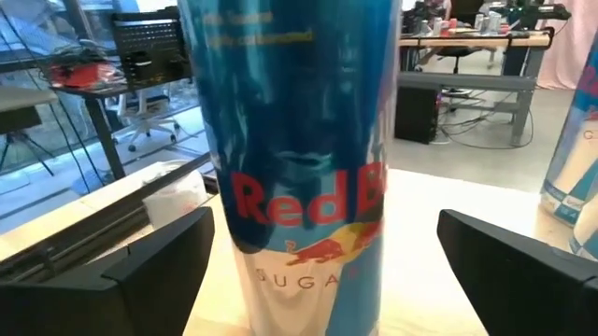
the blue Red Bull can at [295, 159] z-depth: 0.071 m
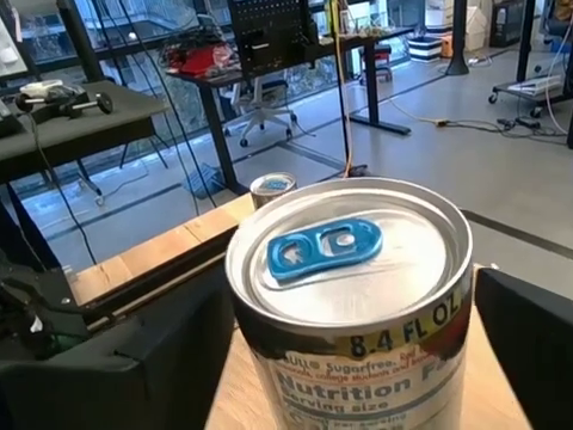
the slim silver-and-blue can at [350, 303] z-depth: 0.065 m
